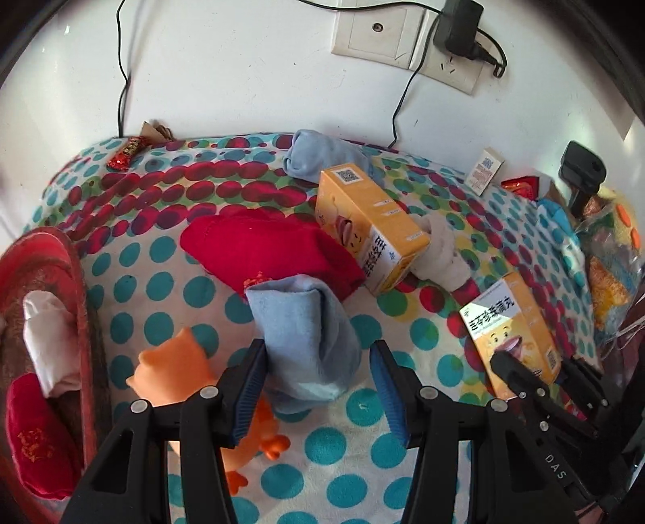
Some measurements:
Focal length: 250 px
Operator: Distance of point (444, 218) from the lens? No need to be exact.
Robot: 0.23 metres
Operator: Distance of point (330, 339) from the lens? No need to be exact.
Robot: 0.11 metres
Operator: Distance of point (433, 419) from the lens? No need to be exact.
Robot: 0.06 metres
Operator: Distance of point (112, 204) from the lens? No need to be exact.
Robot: 0.19 metres
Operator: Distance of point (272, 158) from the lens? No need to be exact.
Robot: 0.24 metres
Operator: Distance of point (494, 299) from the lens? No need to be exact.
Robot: 0.14 metres
